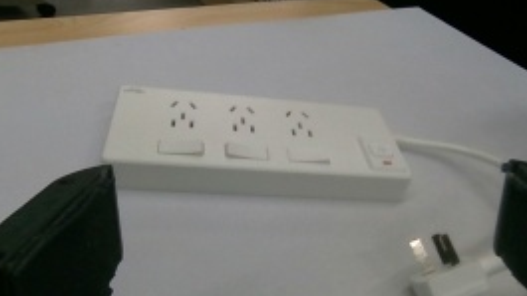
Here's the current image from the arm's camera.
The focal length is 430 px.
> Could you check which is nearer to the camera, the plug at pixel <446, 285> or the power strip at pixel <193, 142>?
the plug
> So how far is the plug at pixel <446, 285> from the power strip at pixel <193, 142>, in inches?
Approximately 6.9 in.
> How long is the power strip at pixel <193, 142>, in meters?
It's about 0.209 m long.
